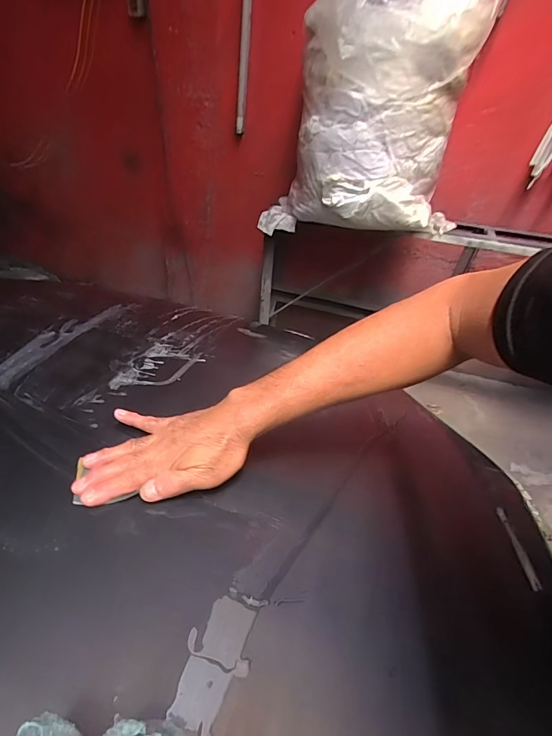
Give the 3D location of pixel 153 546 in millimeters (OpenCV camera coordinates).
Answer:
(-120, 176, 335)

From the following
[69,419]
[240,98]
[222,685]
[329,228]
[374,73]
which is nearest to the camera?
[222,685]

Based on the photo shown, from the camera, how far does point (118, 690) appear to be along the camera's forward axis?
23.5 centimetres

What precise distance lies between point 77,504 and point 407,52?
1387 mm

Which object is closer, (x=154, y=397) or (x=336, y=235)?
(x=154, y=397)

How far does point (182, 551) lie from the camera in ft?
1.109

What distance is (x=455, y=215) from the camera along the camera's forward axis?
1.786 metres

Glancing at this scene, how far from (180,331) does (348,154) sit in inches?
37.71

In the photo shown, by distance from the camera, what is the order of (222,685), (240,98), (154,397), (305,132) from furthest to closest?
(240,98) → (305,132) → (154,397) → (222,685)

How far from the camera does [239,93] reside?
1831mm

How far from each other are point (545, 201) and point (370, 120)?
817 mm

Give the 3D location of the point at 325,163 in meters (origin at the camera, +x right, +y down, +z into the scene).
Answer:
(0.135, -0.647, 1.445)

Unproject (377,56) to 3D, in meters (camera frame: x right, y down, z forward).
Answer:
(0.249, -0.816, 1.257)

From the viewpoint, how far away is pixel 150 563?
0.322 metres

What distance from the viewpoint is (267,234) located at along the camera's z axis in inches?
67.88

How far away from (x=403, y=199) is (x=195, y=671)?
1493 mm

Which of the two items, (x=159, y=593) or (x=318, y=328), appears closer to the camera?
(x=159, y=593)

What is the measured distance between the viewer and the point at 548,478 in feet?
5.877

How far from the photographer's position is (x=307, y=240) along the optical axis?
171.2cm

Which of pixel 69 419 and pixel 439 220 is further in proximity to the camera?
pixel 439 220

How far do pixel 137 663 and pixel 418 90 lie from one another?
1483mm

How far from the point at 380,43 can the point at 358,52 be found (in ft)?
0.210

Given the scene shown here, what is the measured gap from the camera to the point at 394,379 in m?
0.401
